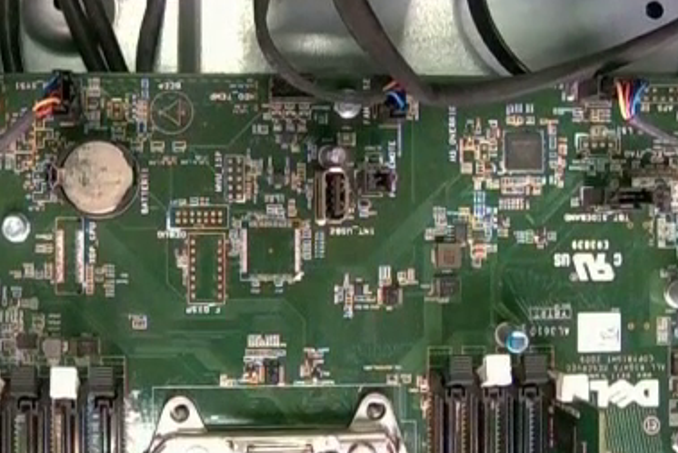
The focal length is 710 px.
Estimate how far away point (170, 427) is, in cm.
20.0
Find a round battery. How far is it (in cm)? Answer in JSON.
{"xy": [97, 176], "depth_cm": 19.6}
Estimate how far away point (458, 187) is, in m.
0.21
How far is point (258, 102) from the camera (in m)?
0.20
